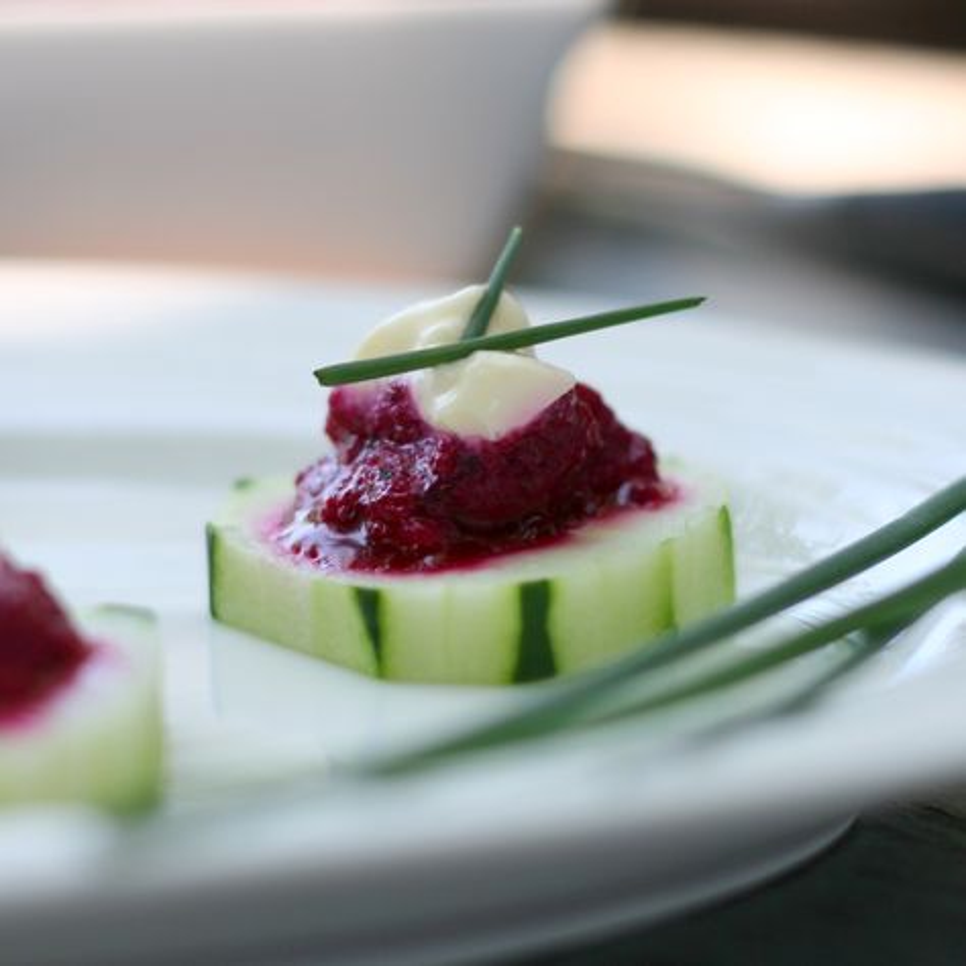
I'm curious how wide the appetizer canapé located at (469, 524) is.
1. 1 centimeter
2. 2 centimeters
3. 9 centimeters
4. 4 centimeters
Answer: 4
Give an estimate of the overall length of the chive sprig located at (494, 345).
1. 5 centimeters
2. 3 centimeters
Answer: 2
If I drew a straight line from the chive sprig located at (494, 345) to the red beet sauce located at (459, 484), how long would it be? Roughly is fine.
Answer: 1 centimeter
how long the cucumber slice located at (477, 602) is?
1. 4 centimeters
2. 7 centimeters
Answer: 1
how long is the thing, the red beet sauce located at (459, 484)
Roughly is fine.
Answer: 3 centimeters
